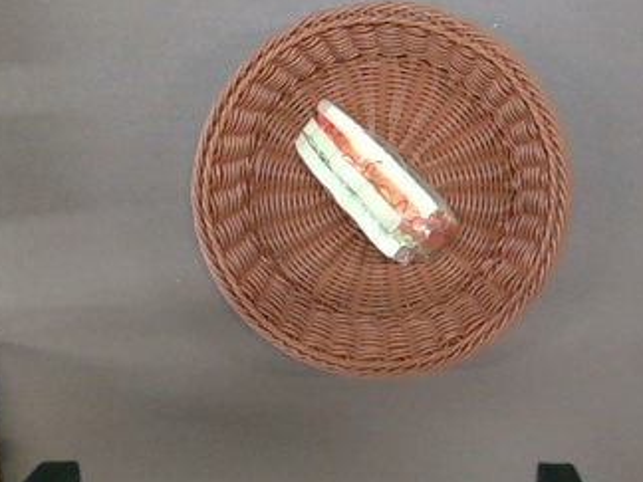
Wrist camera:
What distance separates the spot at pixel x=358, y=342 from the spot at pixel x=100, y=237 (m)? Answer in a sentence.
distance from the spot at pixel x=358, y=342 to the spot at pixel x=100, y=237 is roughly 0.228 m
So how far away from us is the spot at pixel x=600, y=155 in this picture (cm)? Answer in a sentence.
From the lens, the spot at pixel x=600, y=155 is about 60.8 cm away.
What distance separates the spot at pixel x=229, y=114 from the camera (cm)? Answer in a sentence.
The distance from the camera to the spot at pixel x=229, y=114 is 56.3 cm.
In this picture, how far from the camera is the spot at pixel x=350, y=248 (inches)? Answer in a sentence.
Along the camera's viewing axis, the spot at pixel x=350, y=248 is 24.4 in out.
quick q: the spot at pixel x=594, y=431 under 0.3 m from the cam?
no
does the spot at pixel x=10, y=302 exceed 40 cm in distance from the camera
yes
